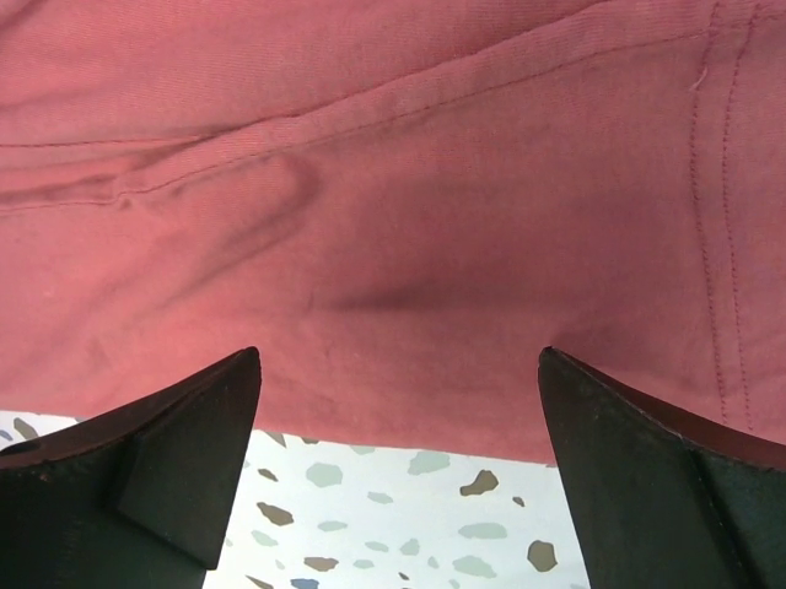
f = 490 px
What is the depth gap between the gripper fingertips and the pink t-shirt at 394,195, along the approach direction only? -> 3.6 cm
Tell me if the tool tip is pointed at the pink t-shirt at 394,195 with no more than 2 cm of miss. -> no
